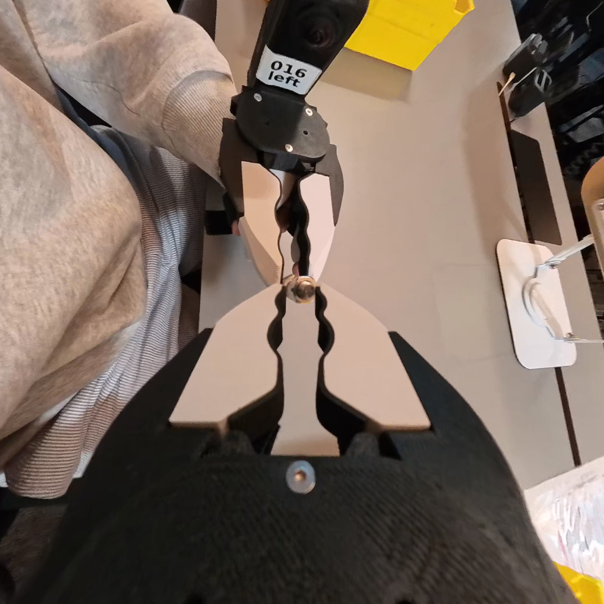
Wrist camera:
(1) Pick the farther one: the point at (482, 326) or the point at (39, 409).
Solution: the point at (482, 326)
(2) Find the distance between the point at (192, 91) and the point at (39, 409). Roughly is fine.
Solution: approximately 30 centimetres
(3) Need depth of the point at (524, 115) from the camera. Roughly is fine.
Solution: approximately 57 centimetres
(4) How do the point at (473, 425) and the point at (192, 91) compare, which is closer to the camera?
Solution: the point at (473, 425)
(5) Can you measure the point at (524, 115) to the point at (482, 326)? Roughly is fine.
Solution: approximately 53 centimetres
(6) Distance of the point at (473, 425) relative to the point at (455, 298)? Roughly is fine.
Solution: approximately 38 centimetres
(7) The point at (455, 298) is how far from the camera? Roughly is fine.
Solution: approximately 39 centimetres
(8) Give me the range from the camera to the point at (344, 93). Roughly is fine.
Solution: approximately 38 centimetres
